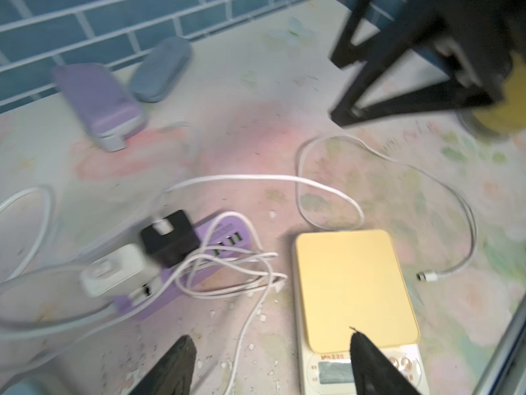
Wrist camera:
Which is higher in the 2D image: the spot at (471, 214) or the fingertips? The spot at (471, 214) is higher in the 2D image.
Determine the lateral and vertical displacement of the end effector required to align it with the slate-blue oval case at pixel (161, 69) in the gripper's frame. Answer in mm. The sideways and vertical offset from the gripper's axis to the slate-blue oval case at pixel (161, 69) is 188 millimeters to the left and 119 millimeters up.
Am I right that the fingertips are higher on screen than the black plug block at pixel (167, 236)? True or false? False.
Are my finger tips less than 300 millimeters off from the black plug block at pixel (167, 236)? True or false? True
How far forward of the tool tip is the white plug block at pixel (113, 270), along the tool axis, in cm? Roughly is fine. The white plug block at pixel (113, 270) lies ahead of the gripper tips, along the gripper axis, by 8 centimeters.
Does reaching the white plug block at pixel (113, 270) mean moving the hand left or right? To grasp the white plug block at pixel (113, 270), the jaws have to slide left.
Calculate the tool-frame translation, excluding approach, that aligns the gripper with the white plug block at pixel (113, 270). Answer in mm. The alignment correction needed for the white plug block at pixel (113, 270) in the end effector's frame is 132 millimeters to the left and 37 millimeters down.
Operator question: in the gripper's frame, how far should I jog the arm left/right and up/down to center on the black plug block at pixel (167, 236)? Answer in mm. Aligning the claw with the black plug block at pixel (167, 236) in the gripper's frame takes 98 millimeters to the left and 26 millimeters down.
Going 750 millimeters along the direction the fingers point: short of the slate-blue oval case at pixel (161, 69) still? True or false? False
